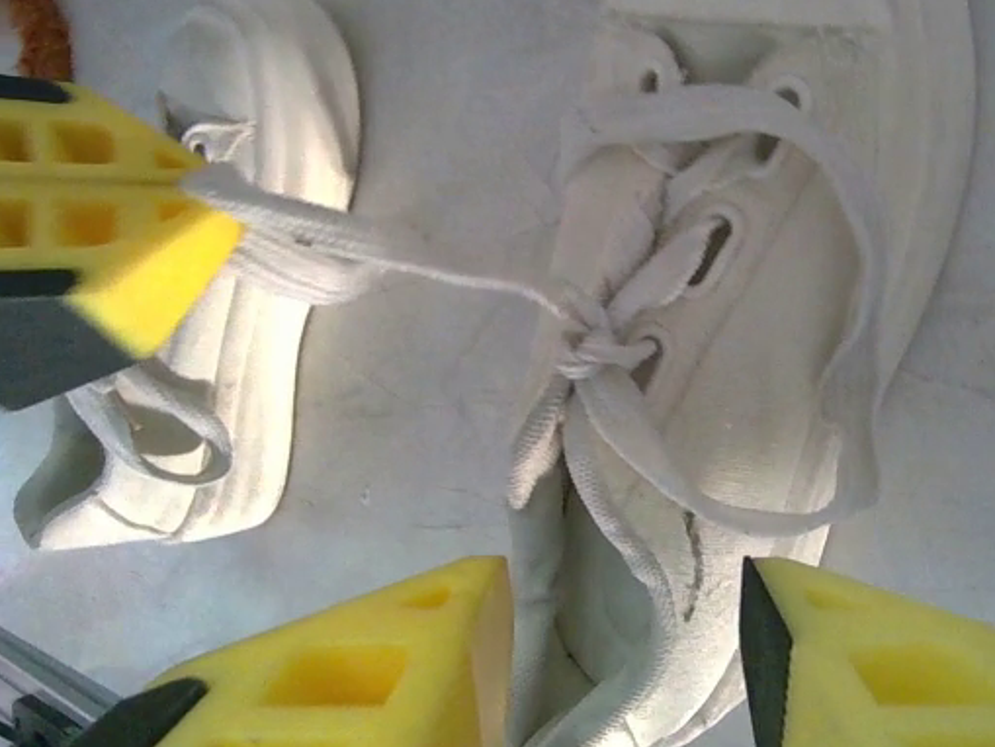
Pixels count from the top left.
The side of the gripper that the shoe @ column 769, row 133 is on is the right.
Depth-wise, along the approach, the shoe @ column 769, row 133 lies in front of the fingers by 10 cm.
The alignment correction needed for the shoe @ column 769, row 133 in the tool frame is 3 cm right and 3 cm up.
